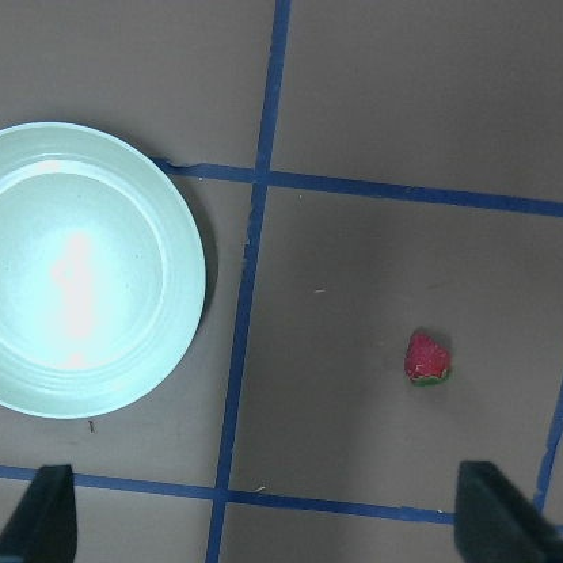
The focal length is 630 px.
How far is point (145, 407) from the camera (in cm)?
46.7
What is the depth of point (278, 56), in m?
0.412
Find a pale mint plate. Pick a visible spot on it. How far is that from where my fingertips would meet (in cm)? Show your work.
Where the fingertips would meet: at (264, 477), depth ~ 15.9 cm
Pale mint plate: at (59, 257), depth ~ 43.7 cm
Ahead = object depth - fingertip depth = 43.7 - 15.9 = 27.8 cm
Right of the fingertips ~ -12.2 cm
Down from the fingertips ~ -8.5 cm
Straight-line distance = sqrt(ahead**2 + right**2 + down**2) = sqrt(27.8**2 + (-12.2)**2 + (-8.5)**2) = 31.5 cm
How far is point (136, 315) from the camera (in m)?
0.444
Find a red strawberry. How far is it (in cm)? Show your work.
Location: (429, 360)
Edges: (427, 335), (427, 384)
Span in pixels = 384 - 335 = 49 px
True span ~ 3.4 cm
Distance from the camera = focal length * true span / span in pixels = 630 * 3.4 / 49 = 43.7 cm
